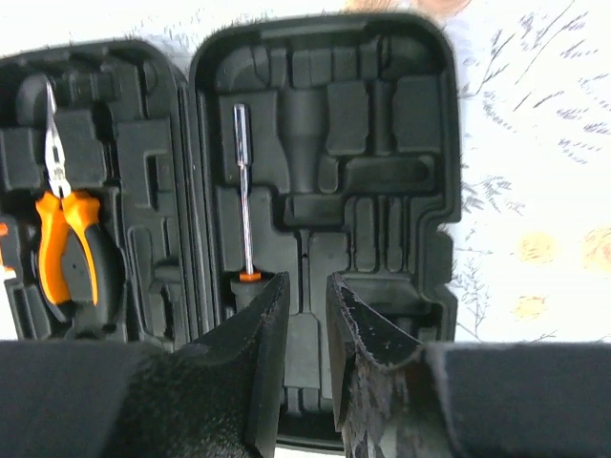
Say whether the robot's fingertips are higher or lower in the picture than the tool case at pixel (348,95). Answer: Lower
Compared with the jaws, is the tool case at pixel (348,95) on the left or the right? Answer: Right
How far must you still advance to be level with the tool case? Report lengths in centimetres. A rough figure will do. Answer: 11 cm
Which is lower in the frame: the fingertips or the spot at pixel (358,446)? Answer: The spot at pixel (358,446)
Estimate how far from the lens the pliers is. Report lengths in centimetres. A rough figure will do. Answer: 25 cm
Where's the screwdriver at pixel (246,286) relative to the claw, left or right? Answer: Left
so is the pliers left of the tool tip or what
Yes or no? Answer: Yes
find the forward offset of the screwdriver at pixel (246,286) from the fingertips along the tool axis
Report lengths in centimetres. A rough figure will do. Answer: 4 cm
